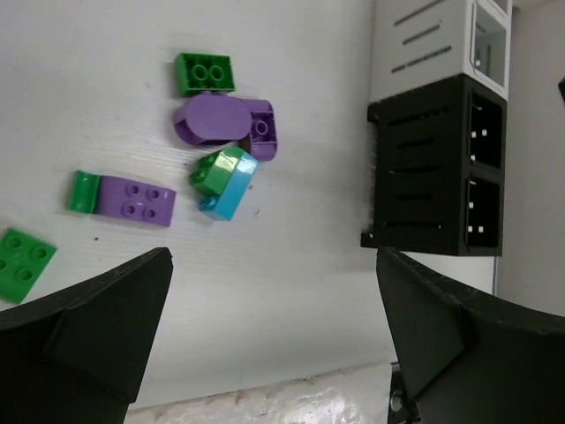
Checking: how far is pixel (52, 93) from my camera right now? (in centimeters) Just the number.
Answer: 25.5
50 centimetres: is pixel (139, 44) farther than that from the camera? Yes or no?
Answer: no
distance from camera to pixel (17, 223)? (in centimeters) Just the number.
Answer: 24.3
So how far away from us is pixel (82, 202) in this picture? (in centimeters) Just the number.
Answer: 25.4
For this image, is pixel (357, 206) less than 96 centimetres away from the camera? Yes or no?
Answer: yes
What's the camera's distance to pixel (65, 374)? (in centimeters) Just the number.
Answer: 8.0
